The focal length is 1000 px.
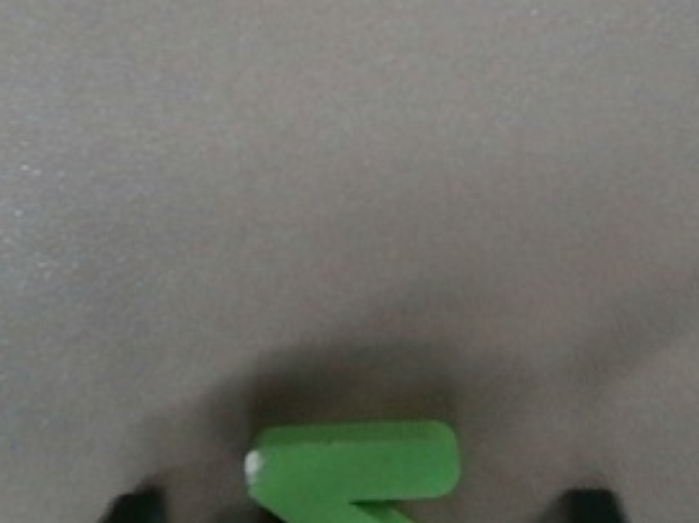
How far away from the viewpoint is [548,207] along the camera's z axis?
0.469 ft

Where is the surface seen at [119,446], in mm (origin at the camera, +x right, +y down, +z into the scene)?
(-35, 28, 161)

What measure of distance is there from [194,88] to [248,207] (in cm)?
1.9

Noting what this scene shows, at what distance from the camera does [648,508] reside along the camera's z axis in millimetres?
152

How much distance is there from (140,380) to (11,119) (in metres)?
0.04

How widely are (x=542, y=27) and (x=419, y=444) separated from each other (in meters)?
0.06

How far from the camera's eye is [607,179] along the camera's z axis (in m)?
0.14

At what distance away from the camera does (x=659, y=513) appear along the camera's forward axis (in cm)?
15.2

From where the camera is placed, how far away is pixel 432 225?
5.74 inches

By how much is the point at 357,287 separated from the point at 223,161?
0.03 meters

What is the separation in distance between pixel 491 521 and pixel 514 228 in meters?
0.05

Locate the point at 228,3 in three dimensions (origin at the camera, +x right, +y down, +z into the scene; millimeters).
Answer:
(-17, -37, 142)

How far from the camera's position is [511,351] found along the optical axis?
149 millimetres

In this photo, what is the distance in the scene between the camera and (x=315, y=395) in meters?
0.15

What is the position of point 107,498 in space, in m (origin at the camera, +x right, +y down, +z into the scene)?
(-0.037, 0.037, 0.163)

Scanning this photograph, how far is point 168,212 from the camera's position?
0.494 feet

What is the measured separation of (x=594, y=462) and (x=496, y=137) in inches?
2.03

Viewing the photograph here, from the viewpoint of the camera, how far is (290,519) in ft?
0.49
